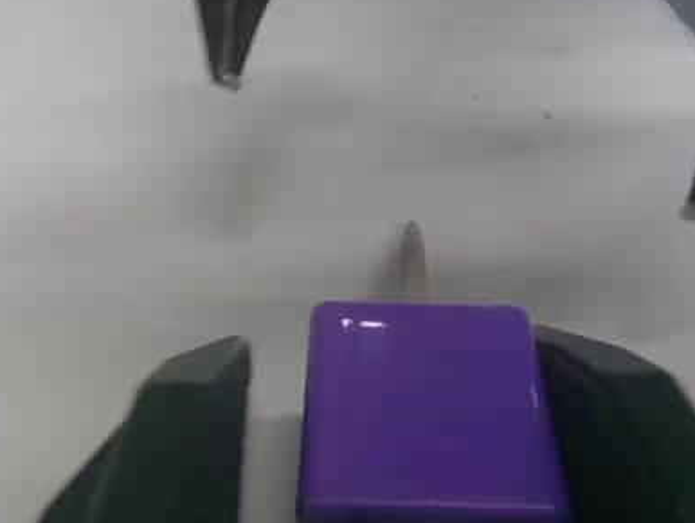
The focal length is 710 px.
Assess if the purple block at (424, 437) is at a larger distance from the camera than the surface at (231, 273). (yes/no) No.
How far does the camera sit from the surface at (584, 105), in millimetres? 172 millimetres.
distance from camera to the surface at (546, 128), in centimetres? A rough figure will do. 17 centimetres.
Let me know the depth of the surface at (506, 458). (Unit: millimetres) 76 millimetres.
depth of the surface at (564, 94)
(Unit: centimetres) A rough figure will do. 18 centimetres.
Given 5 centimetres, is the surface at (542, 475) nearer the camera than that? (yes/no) No.
